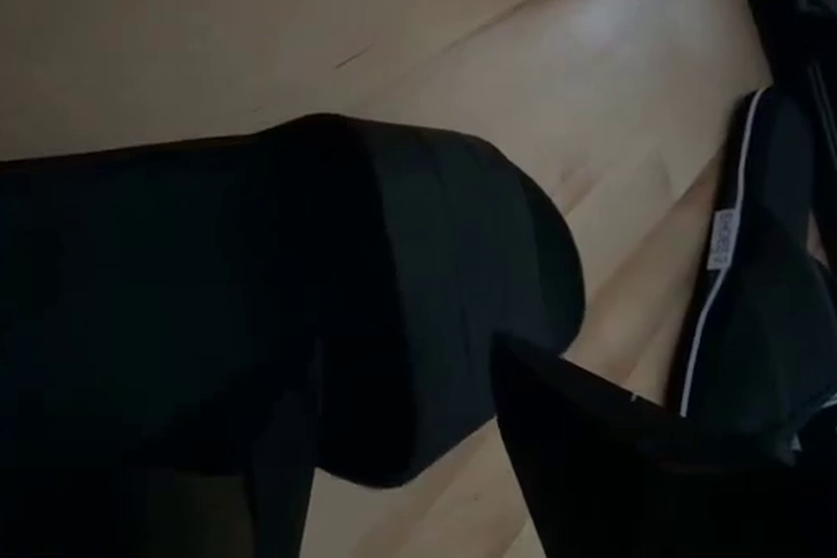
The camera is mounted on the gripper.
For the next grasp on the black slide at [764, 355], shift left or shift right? Right
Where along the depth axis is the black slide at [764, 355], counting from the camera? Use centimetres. 28.9 cm
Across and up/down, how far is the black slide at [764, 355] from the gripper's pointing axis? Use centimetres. Right: 21.3 cm; down: 8.8 cm
